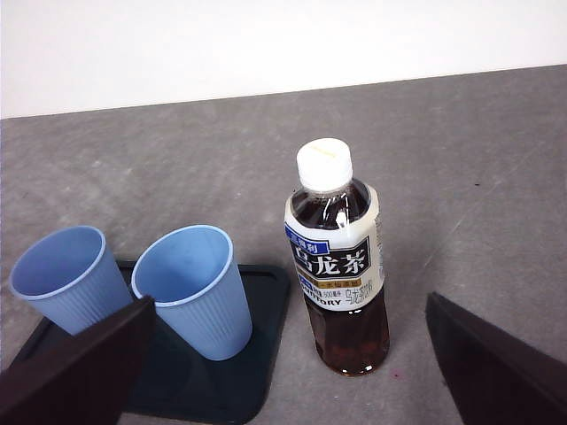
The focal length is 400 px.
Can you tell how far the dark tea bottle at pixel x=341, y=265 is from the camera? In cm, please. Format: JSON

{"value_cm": 23.7}

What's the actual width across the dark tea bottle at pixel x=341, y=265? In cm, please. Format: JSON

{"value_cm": 5.5}

